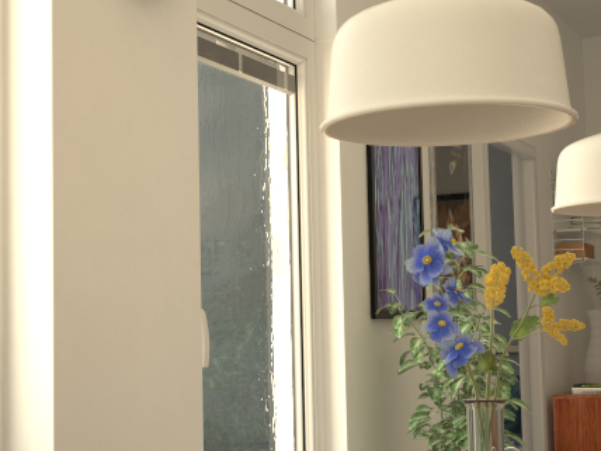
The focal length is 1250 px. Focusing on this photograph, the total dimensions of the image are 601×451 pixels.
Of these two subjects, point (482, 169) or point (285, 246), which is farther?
point (482, 169)

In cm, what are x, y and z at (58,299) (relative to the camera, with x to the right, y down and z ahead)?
(-55, 17, 278)

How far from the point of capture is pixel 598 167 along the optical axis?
184 cm

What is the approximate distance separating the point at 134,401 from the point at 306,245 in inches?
52.4

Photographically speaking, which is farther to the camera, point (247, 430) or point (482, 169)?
point (482, 169)

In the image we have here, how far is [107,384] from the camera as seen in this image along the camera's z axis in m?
2.94

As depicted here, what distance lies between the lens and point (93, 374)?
2890mm

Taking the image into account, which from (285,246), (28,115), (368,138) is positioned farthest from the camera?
(285,246)

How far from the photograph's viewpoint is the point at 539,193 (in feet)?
22.2

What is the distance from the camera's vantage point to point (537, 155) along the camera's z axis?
266 inches

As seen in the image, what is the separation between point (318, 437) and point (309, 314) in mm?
417

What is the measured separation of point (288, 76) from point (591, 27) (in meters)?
3.96

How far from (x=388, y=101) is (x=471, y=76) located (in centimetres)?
7

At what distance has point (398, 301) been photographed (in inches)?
185

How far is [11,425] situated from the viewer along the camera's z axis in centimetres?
279

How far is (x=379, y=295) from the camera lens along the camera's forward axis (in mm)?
4523

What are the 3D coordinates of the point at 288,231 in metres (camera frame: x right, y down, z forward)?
(-0.04, 0.02, 4.18)

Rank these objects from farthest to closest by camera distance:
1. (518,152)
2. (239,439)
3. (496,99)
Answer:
(518,152) > (239,439) > (496,99)

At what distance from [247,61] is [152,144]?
870mm

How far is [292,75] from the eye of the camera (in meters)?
4.28

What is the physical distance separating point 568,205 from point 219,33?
2118 mm

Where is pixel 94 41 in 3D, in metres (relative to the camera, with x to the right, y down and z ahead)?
(-0.50, -0.44, 2.98)

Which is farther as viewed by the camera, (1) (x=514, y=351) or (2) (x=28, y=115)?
(1) (x=514, y=351)
